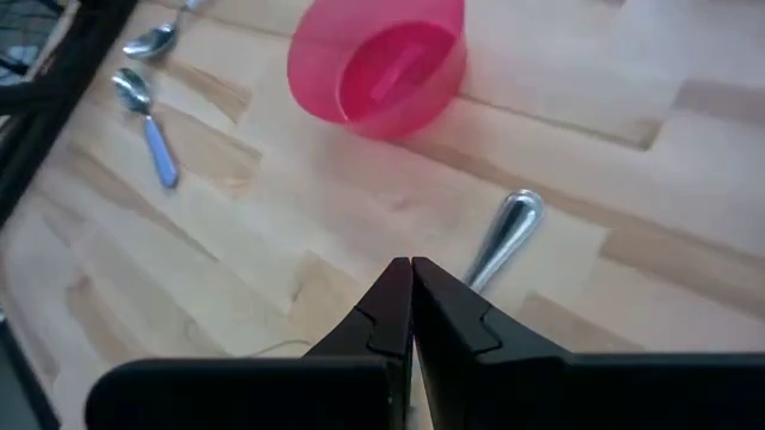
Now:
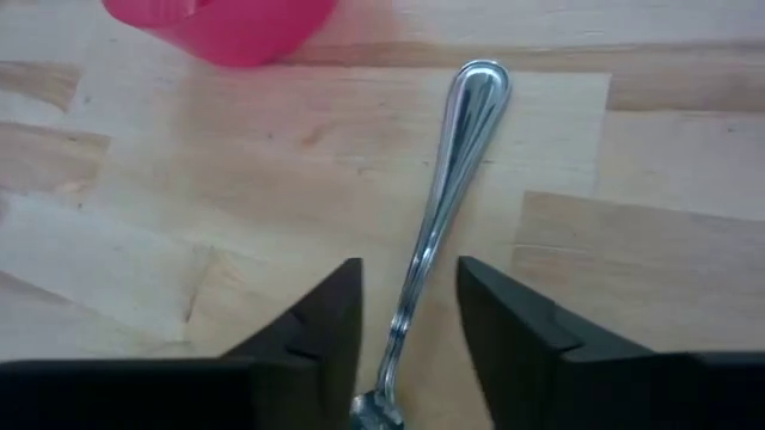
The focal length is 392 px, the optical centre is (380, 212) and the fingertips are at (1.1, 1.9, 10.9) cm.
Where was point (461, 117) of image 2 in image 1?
[505, 226]
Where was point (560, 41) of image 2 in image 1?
[584, 195]
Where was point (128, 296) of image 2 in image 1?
[258, 272]
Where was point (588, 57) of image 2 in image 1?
[599, 213]
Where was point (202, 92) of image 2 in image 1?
[336, 146]
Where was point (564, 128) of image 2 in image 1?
[567, 257]
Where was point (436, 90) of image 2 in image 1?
[491, 199]
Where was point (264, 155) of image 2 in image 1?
[368, 207]
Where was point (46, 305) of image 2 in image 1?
[201, 258]
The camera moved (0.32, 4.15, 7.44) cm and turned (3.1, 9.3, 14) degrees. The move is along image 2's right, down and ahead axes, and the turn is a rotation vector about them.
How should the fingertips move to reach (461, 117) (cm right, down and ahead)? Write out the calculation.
Match in image 1: (505, 226)
Lens distortion: small
Corrected for the turn = (505, 226) rotated by (-3.1, -9.3, -14) degrees = (441, 224)
Shift in y = 224 - 117 = 107 px
Pixels from centre = 224 - 212 = 12 px
Depth = (focal length · move down - pixels from centre · move ahead) / shift = (392 · 4.15 - 12 · 7.44) / 107 = (1626.8 - 89.28) / 107 = 1537.52 / 107 = 14.4 cm
Right of the camera = (x - centre x) · depth / focal length = (461 - 380) · 14.4 / 392 = 3.0 cm
Down from the camera = (y - centre y) · depth / focal length = (117 - 212) · 14.4 / 392 = -3.5 cm
From the fingertips = (right, down, depth) - fingertips = (3.0, -3.5, 14.4) - (1.1, 1.9, 10.9) = (1.9, -5.4, 3.5) cm
Between the fingers? no
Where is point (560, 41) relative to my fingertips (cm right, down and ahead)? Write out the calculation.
Match in image 1: (584, 195)
Lens distortion: small
Corrected for the turn = (584, 195) rotated by (-3.1, -9.3, -14) degrees = (502, 178)
Shift in y = 178 - 41 = 137 px
Pixels from centre = 178 - 212 = -34 px
Depth = (focal length · move down - pixels from centre · move ahead) / shift = (392 · 4.15 - (-34) · 7.44) / 137 = (1626.8 - (-252.96)) / 137 = 1879.76 / 137 = 13.7 cm
Right of the camera = (x - centre x) · depth / focal length = (560 - 380) · 13.7 / 392 = 6.3 cm
Down from the camera = (y - centre y) · depth / focal length = (41 - 212) · 13.7 / 392 = -6.0 cm
From the fingertips = (right, down, depth) - fingertips = (6.3, -6.0, 13.7) - (1.1, 1.9, 10.9) = (5.2, -7.9, 2.8) cm
Between the fingers? no
